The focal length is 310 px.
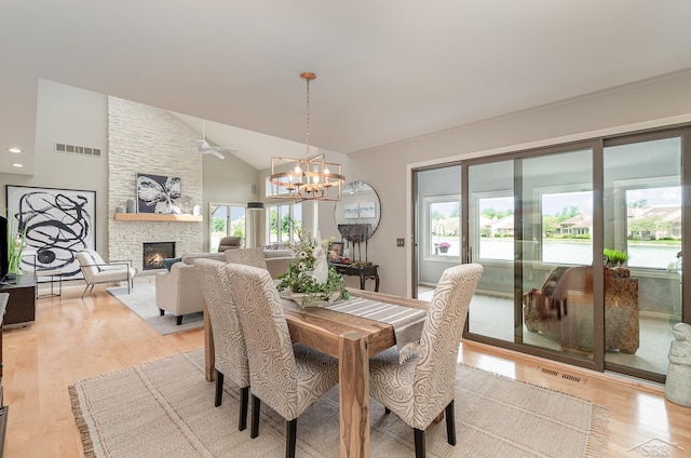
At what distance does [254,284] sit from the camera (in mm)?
1629

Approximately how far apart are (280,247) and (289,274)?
210 inches

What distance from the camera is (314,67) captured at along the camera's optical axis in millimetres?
2311

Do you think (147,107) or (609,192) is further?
(147,107)

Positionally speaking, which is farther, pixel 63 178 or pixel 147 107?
pixel 147 107

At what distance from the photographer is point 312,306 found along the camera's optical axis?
2.17 m

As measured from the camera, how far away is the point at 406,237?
4.25 metres

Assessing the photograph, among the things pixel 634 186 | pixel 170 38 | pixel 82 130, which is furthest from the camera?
pixel 82 130

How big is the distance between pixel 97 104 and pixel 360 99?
23.8 feet

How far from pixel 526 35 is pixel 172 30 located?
6.98ft

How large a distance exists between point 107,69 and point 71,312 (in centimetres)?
418

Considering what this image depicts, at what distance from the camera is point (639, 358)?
2729mm

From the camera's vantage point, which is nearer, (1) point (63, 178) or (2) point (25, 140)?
(2) point (25, 140)

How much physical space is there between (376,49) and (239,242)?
7577mm

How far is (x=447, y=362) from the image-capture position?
169cm

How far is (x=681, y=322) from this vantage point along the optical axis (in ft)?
8.25

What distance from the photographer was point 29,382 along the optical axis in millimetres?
2576

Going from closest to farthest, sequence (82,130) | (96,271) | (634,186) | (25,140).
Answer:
(634,186) → (25,140) → (96,271) → (82,130)

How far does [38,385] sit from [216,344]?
1.66 m

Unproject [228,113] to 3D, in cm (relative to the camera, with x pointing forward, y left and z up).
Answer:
(322, 120, 118)

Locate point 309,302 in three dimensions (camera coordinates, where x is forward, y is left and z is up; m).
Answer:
(2.11, 0.24, -0.50)

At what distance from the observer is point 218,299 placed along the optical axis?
2053 millimetres

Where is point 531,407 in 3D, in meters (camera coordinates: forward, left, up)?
(2.23, -1.33, -1.28)
